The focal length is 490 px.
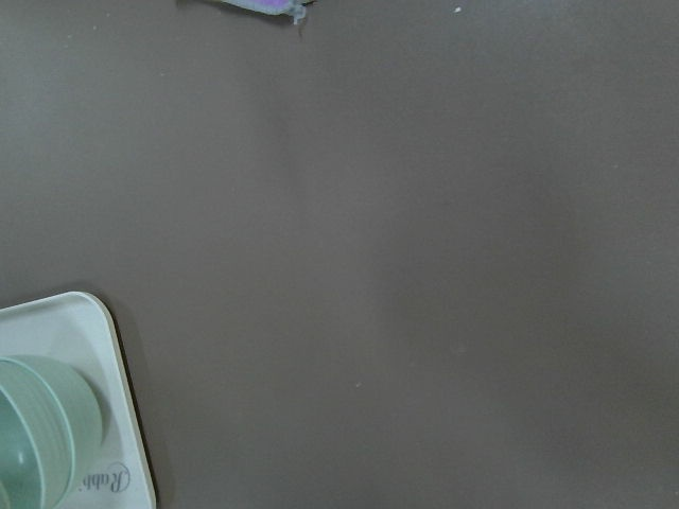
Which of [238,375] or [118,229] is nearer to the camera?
[238,375]

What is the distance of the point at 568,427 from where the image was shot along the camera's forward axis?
0.306 meters

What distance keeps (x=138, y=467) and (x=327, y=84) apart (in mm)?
358

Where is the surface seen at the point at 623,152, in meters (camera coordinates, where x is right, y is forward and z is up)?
(0.162, 0.280, 0.058)

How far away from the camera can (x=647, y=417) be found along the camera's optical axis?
11.40 inches

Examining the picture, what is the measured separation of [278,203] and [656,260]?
243mm

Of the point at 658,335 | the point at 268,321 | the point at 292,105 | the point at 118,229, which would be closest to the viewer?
the point at 658,335

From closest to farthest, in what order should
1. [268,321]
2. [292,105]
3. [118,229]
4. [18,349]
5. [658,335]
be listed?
1. [658,335]
2. [292,105]
3. [268,321]
4. [118,229]
5. [18,349]

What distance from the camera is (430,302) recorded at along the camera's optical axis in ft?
1.074

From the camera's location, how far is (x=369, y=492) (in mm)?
357

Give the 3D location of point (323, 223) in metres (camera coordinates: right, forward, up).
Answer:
(-0.013, 0.348, 0.021)

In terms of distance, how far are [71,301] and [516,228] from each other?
37.6cm

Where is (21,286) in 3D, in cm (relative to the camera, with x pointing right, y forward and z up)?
(-29.9, 45.8, -3.2)

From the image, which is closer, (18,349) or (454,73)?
(454,73)

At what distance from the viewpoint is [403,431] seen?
0.343m

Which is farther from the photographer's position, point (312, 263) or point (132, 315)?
point (132, 315)

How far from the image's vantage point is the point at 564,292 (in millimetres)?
298

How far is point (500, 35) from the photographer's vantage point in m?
0.296

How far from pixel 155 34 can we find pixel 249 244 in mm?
180

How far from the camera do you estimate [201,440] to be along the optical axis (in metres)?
0.405

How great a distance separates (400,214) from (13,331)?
15.42 inches

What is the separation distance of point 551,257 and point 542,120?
8.2 cm

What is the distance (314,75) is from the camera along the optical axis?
33.9 cm
